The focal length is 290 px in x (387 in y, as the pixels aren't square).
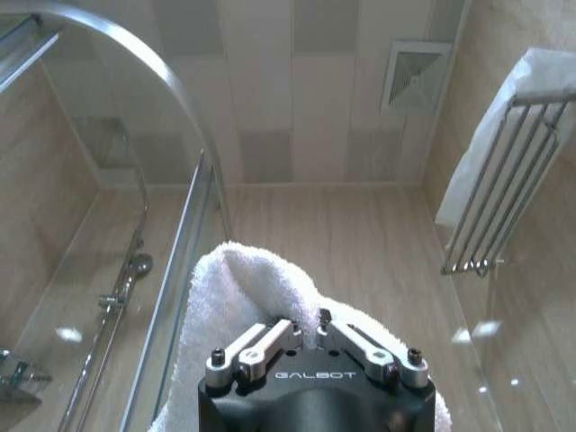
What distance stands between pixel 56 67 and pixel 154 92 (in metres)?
0.435

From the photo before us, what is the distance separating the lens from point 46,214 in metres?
1.353

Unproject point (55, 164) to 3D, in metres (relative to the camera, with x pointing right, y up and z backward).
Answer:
(-1.157, 0.206, -1.408)

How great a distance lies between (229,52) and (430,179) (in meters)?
1.135

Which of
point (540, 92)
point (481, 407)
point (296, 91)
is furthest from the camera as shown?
point (296, 91)

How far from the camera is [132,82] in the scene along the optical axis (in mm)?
1365

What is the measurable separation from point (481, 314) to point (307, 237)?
2.600ft

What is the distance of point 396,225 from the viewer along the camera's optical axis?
154.4cm

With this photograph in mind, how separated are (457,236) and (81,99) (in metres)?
1.700

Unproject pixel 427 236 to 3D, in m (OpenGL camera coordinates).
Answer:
(0.703, -0.061, -1.505)

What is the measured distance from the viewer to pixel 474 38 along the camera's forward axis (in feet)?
3.814

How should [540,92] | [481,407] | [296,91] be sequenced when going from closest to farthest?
1. [540,92]
2. [481,407]
3. [296,91]

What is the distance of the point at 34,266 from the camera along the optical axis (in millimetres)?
1286

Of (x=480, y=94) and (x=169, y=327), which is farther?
(x=480, y=94)

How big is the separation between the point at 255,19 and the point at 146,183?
36.38 inches

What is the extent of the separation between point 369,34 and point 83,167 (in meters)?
1.565

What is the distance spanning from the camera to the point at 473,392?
1.105m

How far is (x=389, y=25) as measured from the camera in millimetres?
1235

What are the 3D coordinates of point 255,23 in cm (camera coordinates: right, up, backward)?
(-15.7, 62.6, -123.2)

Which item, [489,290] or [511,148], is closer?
[511,148]

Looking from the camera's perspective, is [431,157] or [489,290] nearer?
[489,290]

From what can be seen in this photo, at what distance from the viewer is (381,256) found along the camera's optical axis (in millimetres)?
1440

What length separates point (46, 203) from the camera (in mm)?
1354
